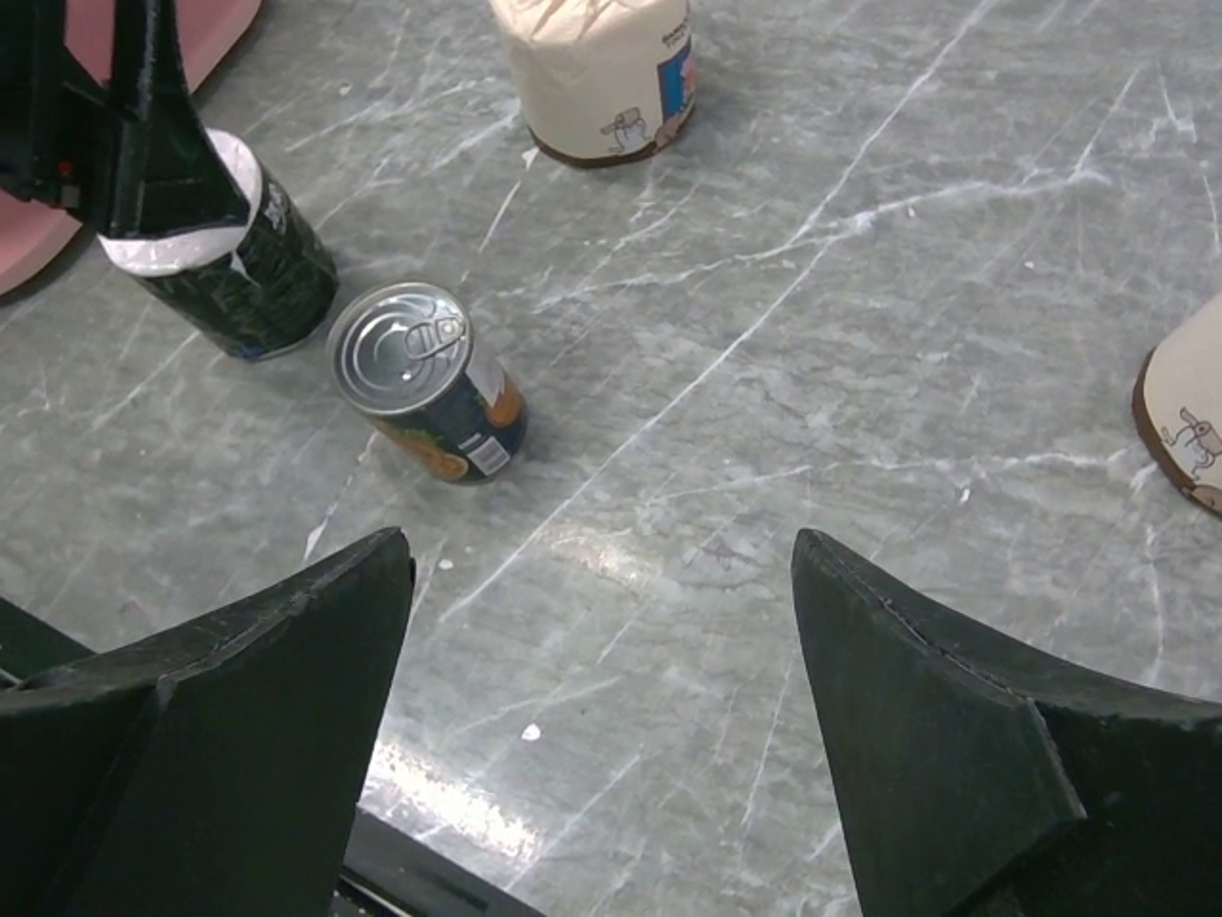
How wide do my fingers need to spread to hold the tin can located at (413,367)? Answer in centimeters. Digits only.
6.6

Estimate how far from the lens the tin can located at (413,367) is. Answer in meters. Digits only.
0.359

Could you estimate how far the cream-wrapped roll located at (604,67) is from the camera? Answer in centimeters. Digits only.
43.6

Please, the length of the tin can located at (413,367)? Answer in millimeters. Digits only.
122

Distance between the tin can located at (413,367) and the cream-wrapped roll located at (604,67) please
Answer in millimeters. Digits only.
219

